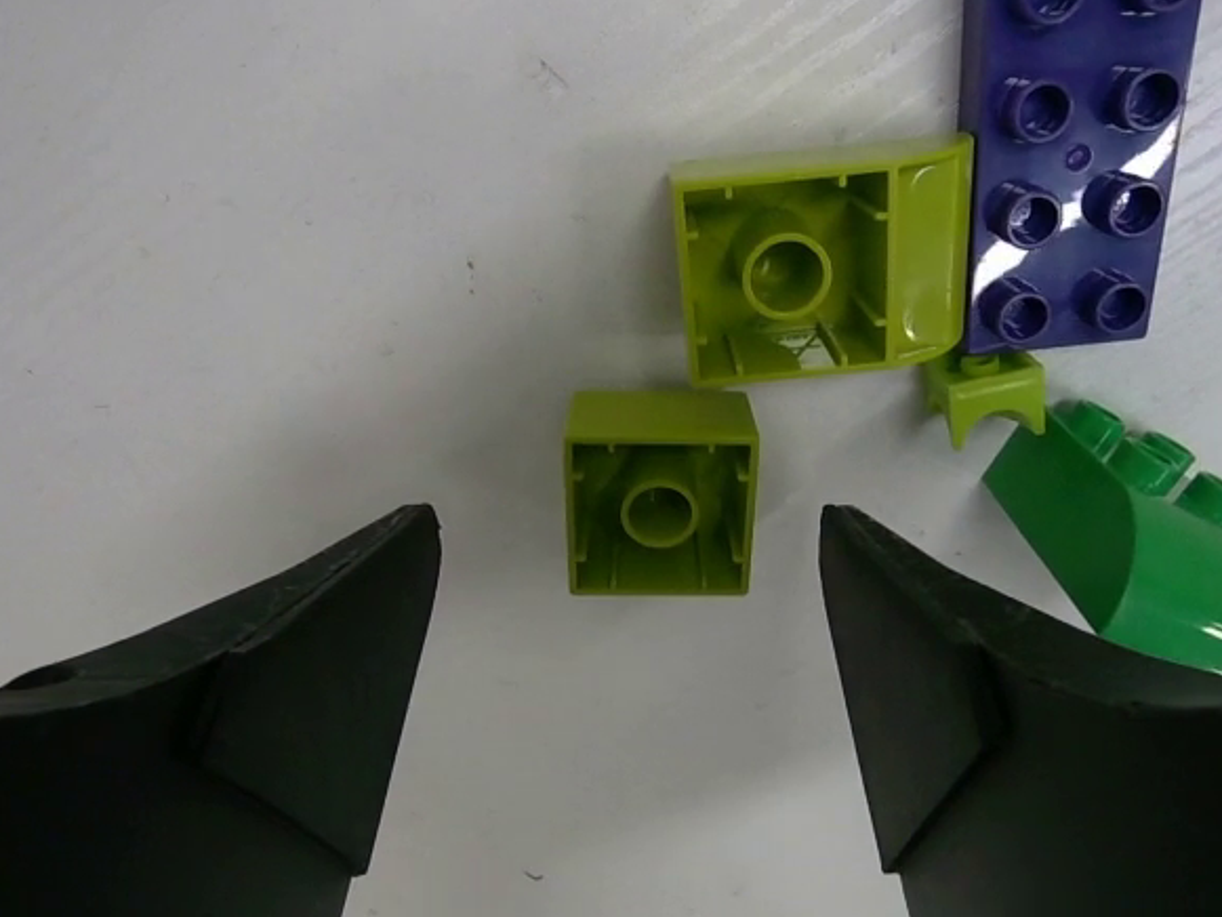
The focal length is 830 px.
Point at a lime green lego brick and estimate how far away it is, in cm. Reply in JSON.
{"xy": [661, 463], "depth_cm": 13.7}
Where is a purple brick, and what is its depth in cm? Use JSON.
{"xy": [1077, 11], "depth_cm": 11.6}
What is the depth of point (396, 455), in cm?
15.6
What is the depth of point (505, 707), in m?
0.18
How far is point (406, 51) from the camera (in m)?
0.13
